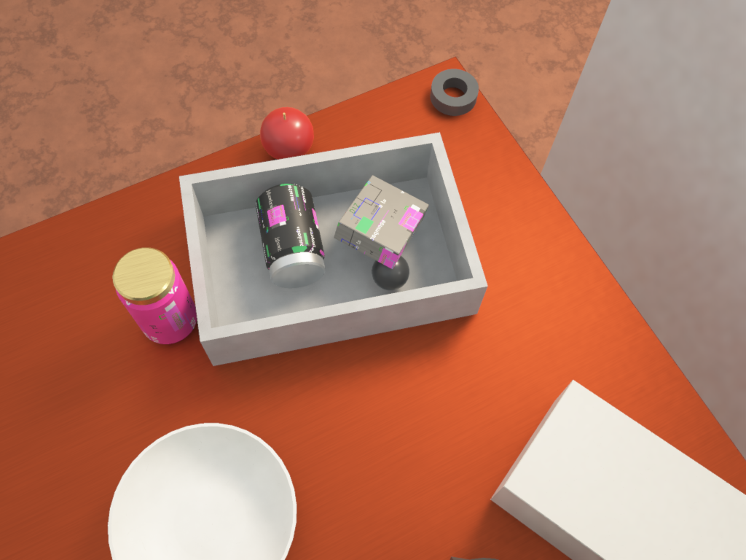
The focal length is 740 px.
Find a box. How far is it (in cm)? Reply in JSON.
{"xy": [381, 222], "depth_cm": 81.2}
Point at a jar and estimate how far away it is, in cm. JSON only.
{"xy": [155, 295], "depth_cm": 71.8}
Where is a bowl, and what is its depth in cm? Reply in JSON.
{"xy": [204, 499], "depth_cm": 74.9}
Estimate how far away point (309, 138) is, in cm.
89.6
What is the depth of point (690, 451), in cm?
78.4
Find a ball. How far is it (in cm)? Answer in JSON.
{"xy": [390, 275], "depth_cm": 81.9}
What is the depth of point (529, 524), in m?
0.735
